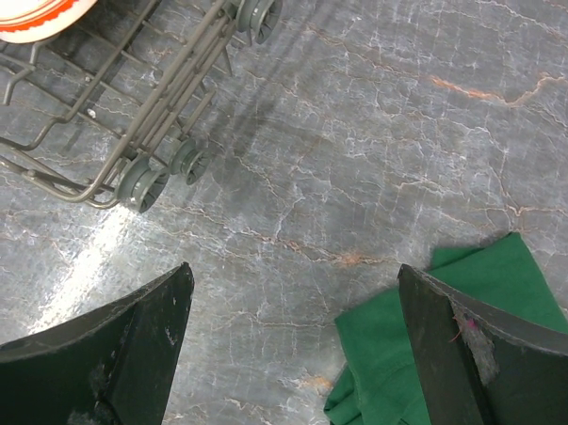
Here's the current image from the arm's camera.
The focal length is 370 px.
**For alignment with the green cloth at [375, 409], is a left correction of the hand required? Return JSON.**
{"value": false}

